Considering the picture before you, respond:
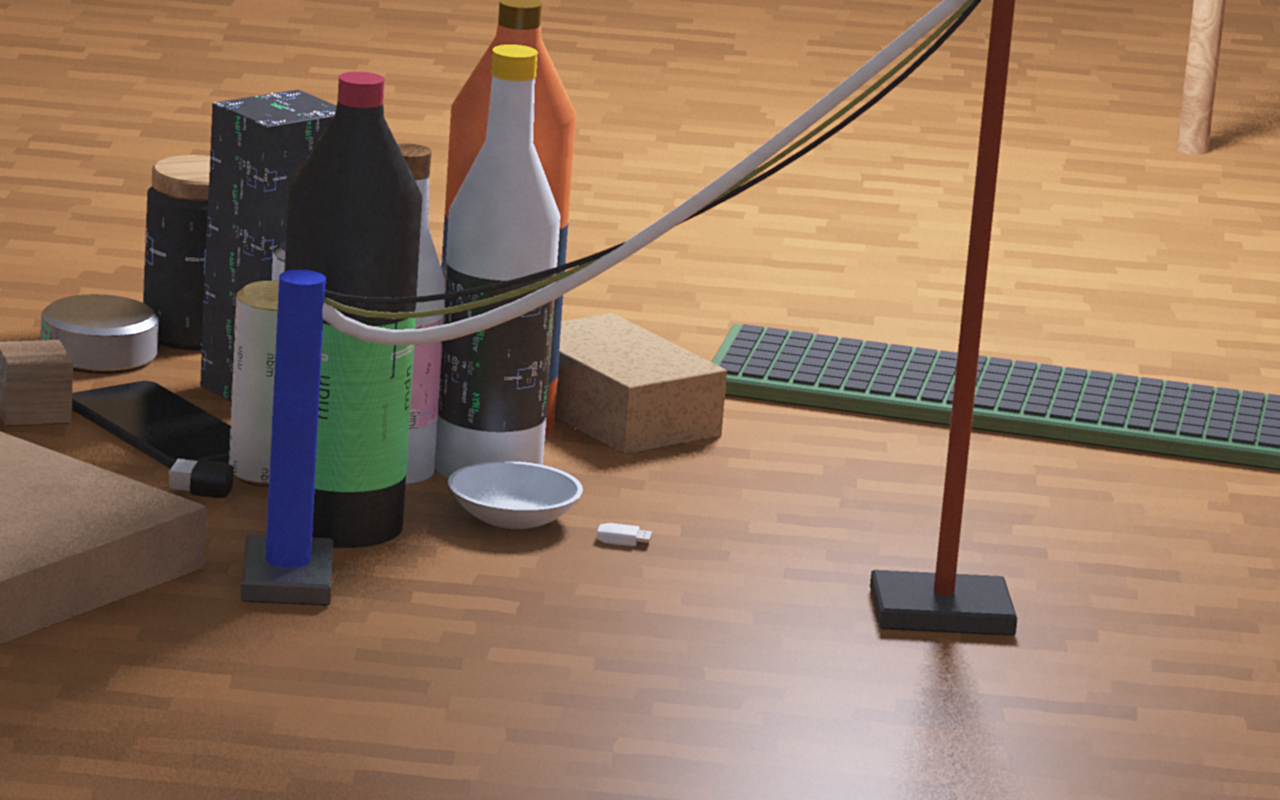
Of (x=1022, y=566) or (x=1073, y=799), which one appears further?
(x=1022, y=566)

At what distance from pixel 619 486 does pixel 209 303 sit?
33.8 cm

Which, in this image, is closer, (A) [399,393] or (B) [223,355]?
(A) [399,393]

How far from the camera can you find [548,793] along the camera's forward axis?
271.3cm

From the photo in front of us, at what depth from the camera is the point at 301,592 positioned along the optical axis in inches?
116.29

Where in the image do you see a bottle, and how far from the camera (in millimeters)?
(360, 256), 2989 millimeters

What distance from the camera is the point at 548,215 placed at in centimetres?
313.9

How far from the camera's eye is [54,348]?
10.654ft

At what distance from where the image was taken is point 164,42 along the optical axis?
4195mm

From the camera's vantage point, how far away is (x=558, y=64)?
4221 mm

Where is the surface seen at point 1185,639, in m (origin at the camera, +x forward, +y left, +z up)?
(3.012, -0.356, -0.156)

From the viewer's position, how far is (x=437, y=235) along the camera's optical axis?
3.71 m

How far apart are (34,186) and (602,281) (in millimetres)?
487

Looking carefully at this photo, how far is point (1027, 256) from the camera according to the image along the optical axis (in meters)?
3.77

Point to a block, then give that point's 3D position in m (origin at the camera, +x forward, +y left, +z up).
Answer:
[35, 383], at (3.222, 0.422, 0.012)

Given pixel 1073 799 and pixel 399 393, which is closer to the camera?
pixel 1073 799

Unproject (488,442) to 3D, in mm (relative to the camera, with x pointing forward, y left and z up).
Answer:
(3174, 104, -29)

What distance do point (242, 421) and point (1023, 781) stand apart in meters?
0.65

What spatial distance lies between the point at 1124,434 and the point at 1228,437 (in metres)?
0.08
